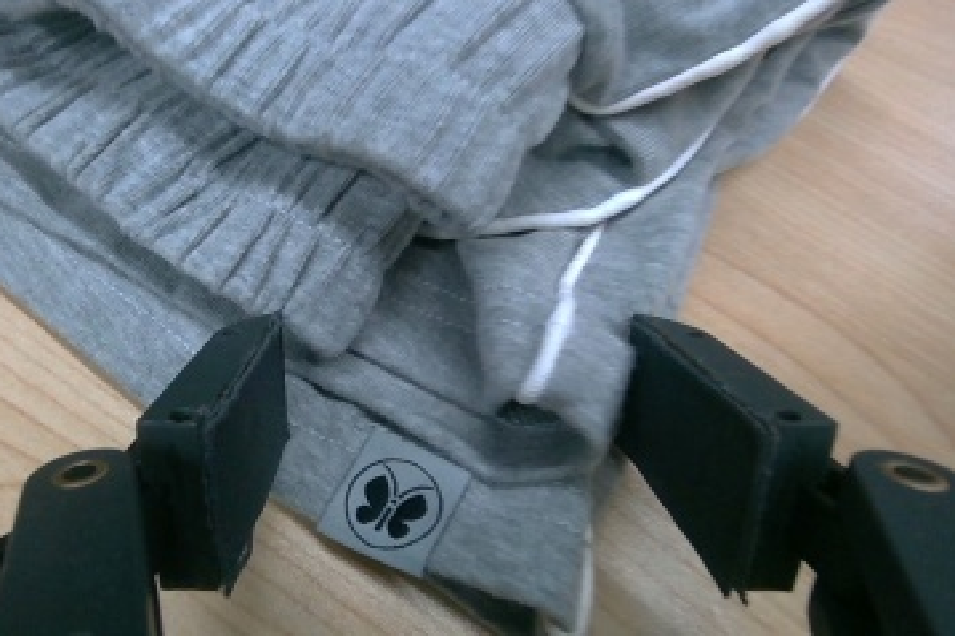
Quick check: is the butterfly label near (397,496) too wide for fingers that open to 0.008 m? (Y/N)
Y
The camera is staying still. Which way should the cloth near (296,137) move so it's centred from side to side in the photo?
Right
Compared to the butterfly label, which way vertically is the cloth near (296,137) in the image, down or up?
Up
